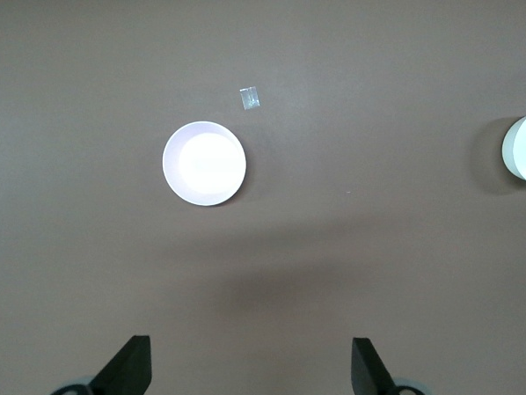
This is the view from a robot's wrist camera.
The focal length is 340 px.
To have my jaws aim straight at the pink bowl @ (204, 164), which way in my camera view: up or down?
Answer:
Up
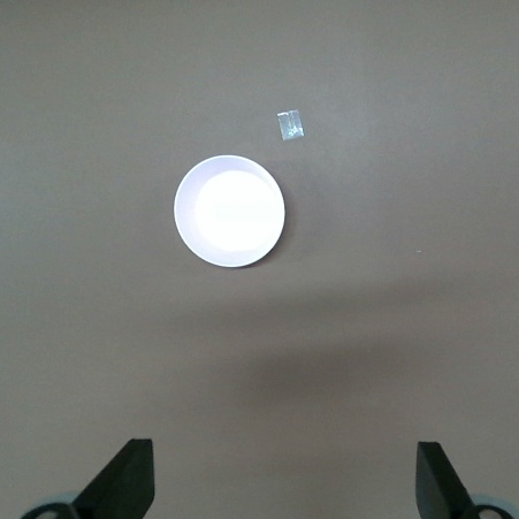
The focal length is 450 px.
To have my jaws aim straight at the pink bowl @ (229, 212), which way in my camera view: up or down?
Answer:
Up
